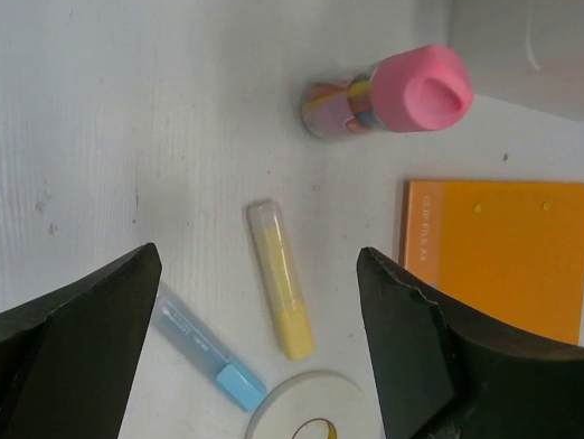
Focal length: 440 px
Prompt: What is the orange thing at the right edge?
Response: An orange clip file

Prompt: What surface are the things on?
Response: A white, wood-grained tabletop

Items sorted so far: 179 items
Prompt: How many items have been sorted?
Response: 179 items have been sorted so far.

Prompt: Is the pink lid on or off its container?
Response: The pink lid is on the container.

Prompt: Compute the depth of the blue highlighter at x=203, y=353 in camera coordinates. Measure in cm.
Response: 29.9 cm

